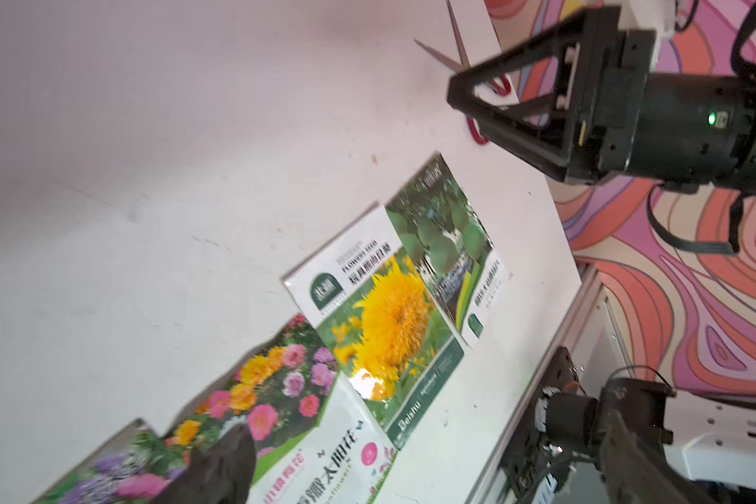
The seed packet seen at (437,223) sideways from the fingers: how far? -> right by 1.6 cm
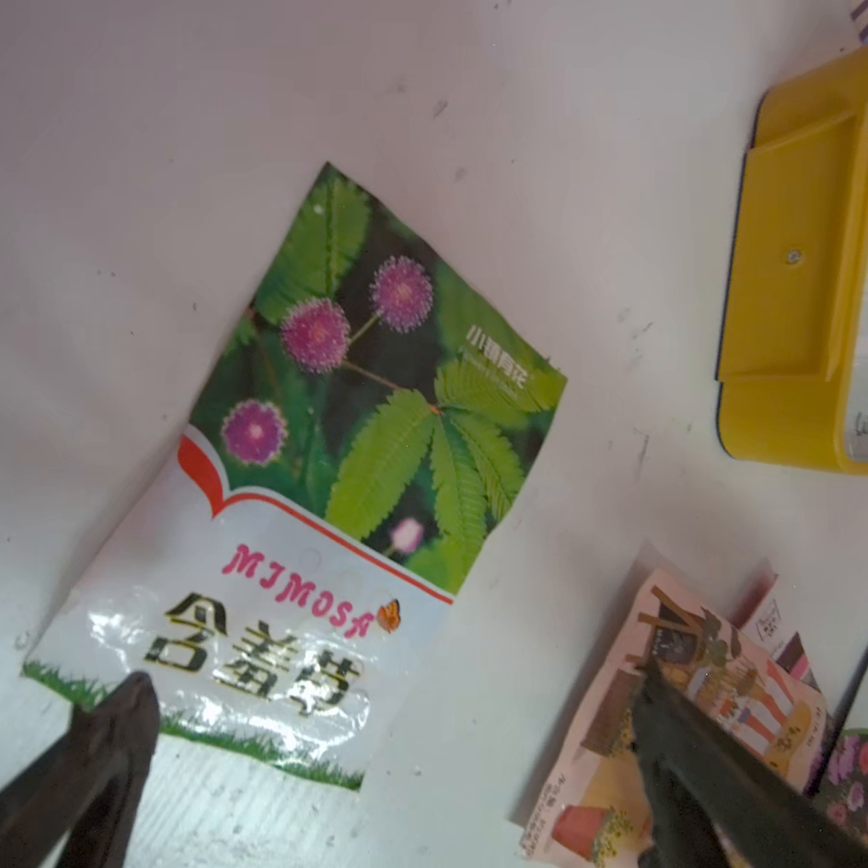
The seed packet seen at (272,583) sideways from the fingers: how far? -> left by 3.3 cm
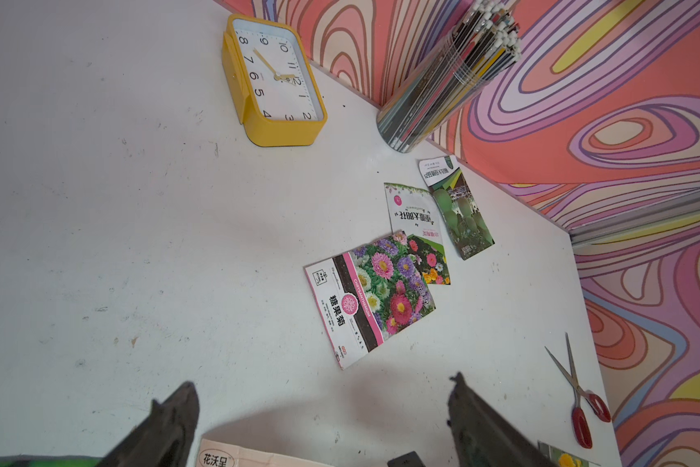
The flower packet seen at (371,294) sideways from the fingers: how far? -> right by 6.7 cm
